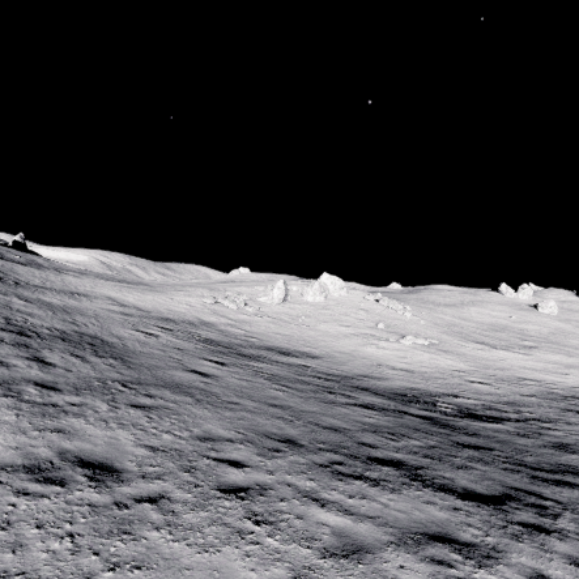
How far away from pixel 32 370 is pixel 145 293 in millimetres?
25592

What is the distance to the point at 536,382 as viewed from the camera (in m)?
28.4

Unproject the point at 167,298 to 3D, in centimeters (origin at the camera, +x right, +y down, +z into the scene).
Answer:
(-997, 60, 3632)

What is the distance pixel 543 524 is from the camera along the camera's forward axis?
26.9 feet

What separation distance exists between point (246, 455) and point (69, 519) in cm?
357

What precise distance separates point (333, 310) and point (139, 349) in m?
26.3

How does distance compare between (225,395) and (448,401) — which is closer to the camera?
(225,395)

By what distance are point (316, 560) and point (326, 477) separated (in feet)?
8.63

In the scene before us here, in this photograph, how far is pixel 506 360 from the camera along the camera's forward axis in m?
35.4

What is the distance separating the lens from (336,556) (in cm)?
619

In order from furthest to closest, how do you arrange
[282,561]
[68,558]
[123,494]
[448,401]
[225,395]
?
[448,401], [225,395], [123,494], [282,561], [68,558]

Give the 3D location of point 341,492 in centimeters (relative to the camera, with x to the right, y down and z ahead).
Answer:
(102, 371, 814)

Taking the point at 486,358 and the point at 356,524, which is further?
the point at 486,358

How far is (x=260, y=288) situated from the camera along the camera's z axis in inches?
1815

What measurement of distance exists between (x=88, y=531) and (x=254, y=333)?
24897 mm

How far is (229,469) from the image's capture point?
826 centimetres

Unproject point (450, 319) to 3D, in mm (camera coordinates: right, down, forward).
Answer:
(19610, 3541, 49709)

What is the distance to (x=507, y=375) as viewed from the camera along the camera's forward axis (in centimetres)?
2957

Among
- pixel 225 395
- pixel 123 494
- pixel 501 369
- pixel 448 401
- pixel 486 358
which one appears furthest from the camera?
pixel 486 358

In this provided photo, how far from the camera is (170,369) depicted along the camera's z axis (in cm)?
1533

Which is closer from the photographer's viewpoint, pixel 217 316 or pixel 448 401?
pixel 448 401

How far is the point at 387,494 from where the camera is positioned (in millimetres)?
8383

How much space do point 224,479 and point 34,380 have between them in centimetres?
599
